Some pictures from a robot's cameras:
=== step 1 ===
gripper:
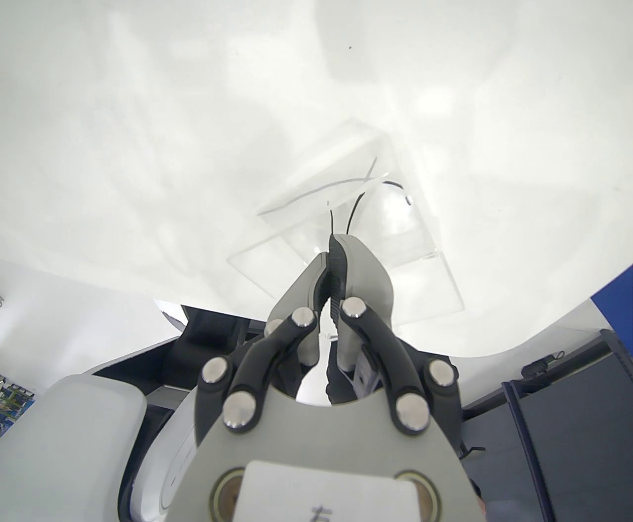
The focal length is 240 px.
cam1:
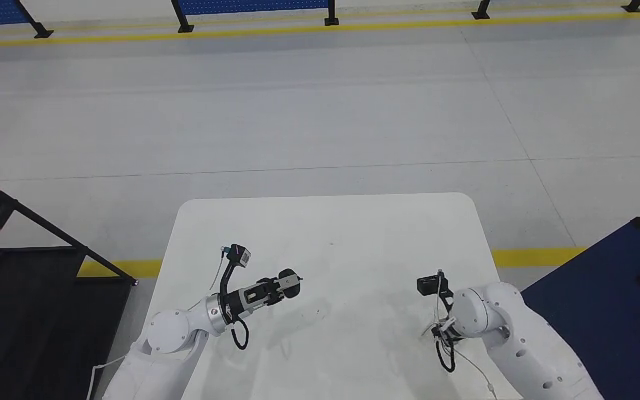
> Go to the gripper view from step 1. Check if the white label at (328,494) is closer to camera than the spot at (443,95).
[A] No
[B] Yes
B
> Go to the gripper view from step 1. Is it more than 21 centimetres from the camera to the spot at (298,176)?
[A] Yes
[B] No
B
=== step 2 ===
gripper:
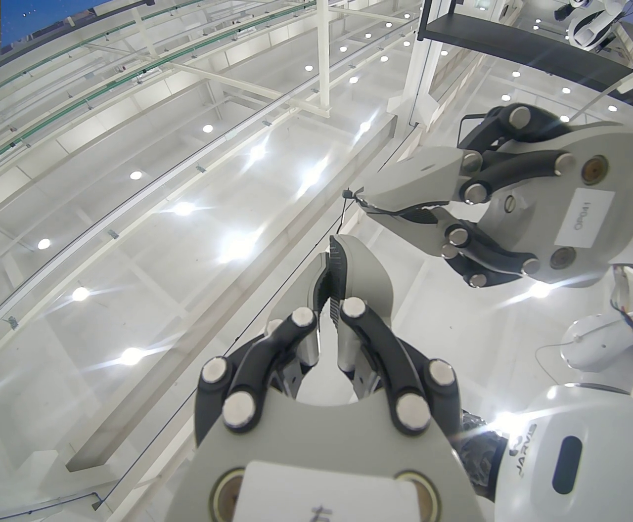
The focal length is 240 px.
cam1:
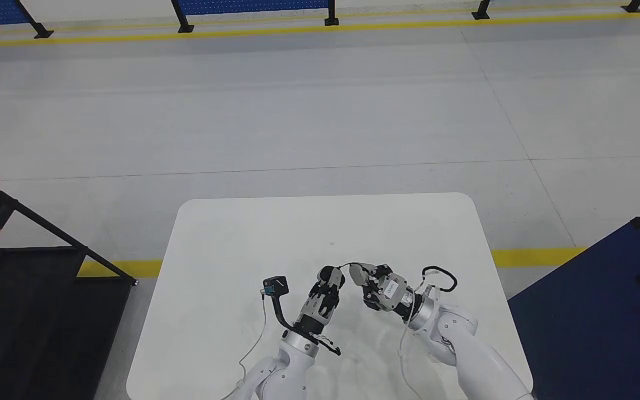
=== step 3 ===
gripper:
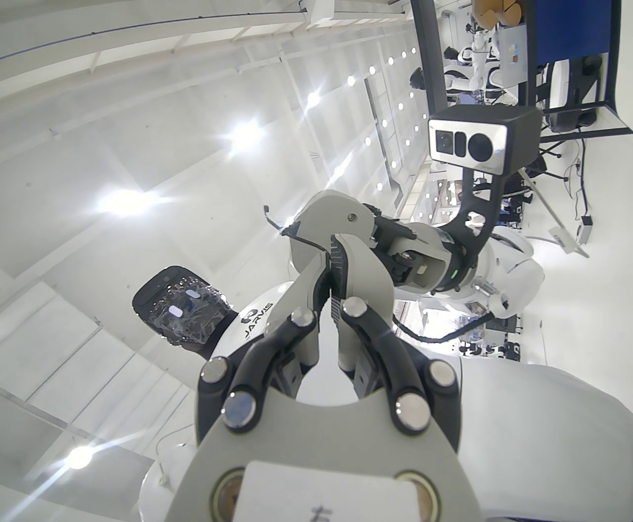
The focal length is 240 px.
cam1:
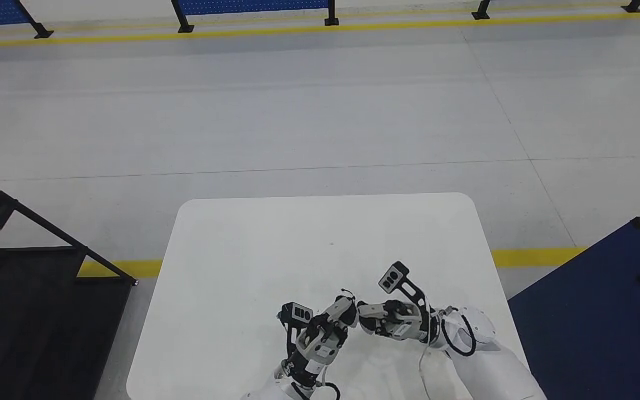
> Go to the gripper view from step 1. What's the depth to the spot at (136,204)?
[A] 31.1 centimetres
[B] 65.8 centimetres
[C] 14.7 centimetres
C
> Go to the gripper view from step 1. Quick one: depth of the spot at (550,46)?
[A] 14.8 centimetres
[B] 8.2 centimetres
B
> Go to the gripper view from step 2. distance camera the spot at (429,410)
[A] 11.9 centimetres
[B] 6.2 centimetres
B
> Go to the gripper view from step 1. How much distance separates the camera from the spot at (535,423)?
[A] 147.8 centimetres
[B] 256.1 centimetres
A
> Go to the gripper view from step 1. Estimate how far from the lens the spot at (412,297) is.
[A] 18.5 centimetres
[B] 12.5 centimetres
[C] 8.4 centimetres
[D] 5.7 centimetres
A
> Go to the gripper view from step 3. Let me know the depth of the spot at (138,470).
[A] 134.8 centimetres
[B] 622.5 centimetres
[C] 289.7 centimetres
C
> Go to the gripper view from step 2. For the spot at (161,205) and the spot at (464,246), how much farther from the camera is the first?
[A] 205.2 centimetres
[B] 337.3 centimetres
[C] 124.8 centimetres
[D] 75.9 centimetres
B
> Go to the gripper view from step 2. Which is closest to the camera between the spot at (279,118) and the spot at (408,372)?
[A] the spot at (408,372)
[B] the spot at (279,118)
A
